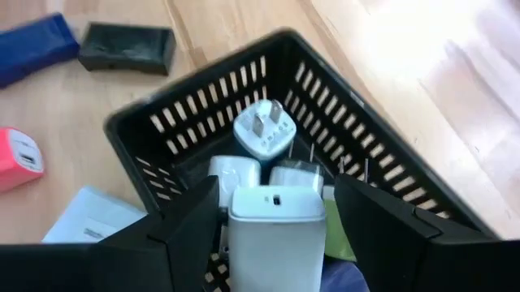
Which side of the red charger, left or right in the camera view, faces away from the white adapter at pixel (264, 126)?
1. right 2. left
2
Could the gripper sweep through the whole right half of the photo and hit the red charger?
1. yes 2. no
2
